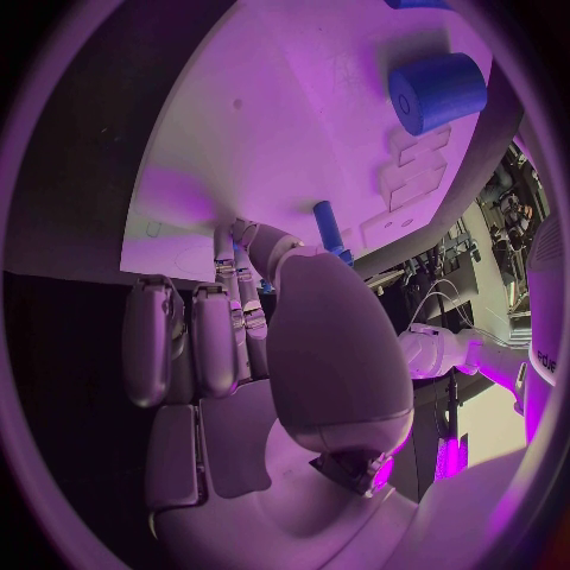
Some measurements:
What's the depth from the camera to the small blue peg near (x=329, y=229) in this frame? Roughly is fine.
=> 0.12 metres
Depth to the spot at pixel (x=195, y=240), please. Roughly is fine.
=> 0.15 metres
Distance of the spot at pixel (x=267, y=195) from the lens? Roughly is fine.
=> 0.13 metres
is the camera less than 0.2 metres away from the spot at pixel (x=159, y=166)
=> Yes
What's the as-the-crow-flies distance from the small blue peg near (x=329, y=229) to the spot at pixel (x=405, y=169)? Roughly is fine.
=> 0.09 metres
